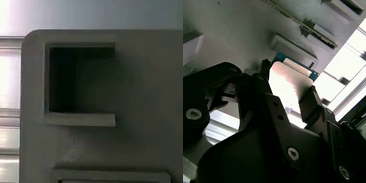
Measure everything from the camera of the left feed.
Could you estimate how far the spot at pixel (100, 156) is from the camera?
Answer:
190mm, roughly.
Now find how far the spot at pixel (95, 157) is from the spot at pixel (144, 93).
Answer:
My estimate is 41mm.
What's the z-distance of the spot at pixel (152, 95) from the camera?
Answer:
196mm, roughly.
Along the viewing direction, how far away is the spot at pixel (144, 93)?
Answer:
I'd say 195mm.
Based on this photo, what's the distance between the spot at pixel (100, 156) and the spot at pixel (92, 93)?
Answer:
Close to 32mm.
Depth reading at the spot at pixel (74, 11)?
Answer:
Estimated at 199mm.
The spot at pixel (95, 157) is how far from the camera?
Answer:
190mm, roughly.
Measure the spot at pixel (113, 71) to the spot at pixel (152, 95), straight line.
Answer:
~23mm
